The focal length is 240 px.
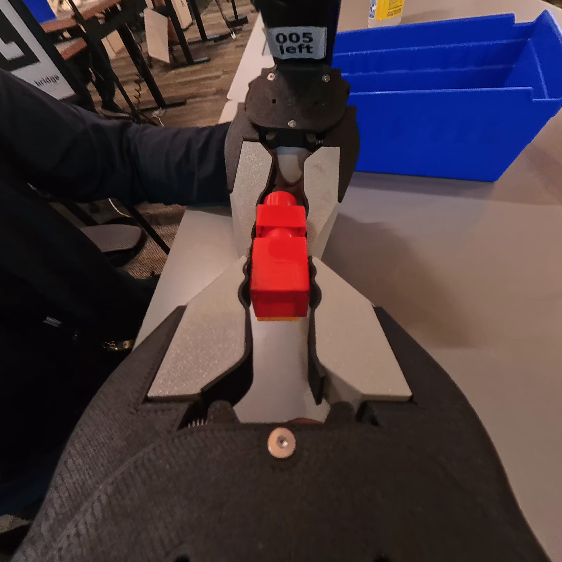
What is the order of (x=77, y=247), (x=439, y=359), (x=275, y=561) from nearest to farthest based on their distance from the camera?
(x=275, y=561) → (x=439, y=359) → (x=77, y=247)

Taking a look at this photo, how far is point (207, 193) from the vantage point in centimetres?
33.6

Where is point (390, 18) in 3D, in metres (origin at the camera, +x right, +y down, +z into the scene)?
(0.287, -0.689, 0.620)

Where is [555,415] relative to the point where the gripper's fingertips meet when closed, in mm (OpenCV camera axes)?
(198, 112, 17)

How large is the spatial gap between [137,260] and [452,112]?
1545 millimetres

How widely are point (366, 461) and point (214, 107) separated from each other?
10.032 feet

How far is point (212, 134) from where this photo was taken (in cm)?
30.8

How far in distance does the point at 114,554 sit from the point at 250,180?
17.7 cm

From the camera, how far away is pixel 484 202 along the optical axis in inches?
11.06

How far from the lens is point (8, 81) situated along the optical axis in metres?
0.259

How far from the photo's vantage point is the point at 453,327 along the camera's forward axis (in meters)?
0.212

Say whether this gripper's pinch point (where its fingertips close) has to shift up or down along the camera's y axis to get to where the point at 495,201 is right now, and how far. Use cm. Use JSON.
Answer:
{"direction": "up", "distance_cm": 8.0}

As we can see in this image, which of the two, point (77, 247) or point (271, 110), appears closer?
point (271, 110)

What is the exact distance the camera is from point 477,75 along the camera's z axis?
35.1cm

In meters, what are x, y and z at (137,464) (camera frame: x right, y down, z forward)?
(-0.028, 0.036, 0.046)

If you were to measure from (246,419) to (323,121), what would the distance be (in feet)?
0.788

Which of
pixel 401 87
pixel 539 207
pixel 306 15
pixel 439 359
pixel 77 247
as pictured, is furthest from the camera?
pixel 401 87

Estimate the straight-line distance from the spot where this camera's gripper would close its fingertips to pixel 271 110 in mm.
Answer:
111

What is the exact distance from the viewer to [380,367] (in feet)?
0.230

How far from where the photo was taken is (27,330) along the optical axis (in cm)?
25.1

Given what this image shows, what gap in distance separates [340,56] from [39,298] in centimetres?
54.9

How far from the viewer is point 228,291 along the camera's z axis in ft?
0.334

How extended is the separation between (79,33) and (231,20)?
3.899m

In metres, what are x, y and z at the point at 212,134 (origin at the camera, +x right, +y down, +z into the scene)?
(-0.090, -0.191, 0.308)

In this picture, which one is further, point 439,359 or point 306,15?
point 439,359

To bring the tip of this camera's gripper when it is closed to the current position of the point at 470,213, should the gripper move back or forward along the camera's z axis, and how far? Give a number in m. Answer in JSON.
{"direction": "forward", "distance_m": 0.123}
